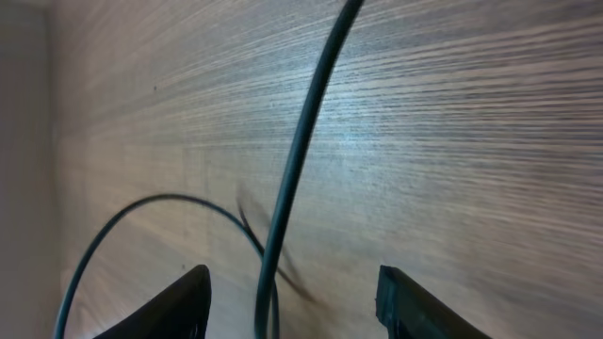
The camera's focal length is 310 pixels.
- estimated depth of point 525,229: 0.109 metres
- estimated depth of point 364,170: 0.153 metres
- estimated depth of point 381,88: 0.144 metres
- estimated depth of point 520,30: 0.107 metres
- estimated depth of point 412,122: 0.135 metres
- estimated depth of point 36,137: 0.677 metres
